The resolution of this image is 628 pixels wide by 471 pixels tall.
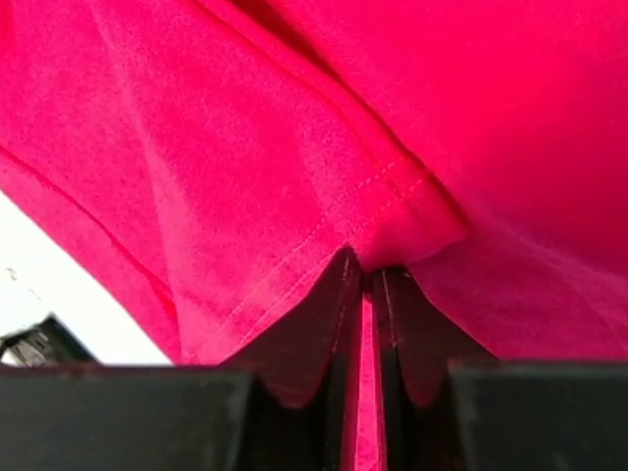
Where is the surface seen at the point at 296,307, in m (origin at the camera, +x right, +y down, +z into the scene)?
(-0.003, 0.012, 0.106)

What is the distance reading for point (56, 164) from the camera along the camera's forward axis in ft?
0.63

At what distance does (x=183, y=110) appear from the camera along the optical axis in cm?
14.2

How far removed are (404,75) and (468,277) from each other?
0.05 meters

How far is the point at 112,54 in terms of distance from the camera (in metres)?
0.14

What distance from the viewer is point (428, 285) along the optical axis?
0.14 metres

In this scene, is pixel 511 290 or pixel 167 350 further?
pixel 167 350

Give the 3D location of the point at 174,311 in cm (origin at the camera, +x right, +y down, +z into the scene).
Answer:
(-4.7, 2.5, 22.3)

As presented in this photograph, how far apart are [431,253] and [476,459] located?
0.10 meters

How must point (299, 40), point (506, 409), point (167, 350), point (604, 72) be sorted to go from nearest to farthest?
point (506, 409), point (604, 72), point (299, 40), point (167, 350)

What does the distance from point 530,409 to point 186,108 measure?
122 mm

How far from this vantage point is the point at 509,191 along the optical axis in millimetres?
108

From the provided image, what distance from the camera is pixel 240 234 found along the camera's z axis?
158 millimetres

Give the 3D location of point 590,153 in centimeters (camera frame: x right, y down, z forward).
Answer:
(4.5, -1.3, 9.7)

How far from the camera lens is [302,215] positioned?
0.474 feet

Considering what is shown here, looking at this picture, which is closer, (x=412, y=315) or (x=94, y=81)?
(x=412, y=315)

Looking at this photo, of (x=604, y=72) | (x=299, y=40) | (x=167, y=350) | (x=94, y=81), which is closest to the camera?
(x=604, y=72)

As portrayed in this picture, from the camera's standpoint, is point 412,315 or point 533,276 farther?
point 533,276

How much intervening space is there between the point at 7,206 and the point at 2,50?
0.367 ft

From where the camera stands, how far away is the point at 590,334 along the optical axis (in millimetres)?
126

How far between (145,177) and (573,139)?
0.12 meters

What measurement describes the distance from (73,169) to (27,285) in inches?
5.75

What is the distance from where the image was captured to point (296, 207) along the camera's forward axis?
14.4 cm
